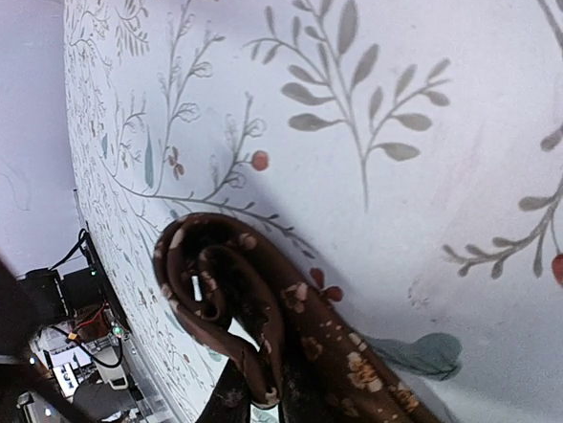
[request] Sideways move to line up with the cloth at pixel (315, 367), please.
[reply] 1.4cm right
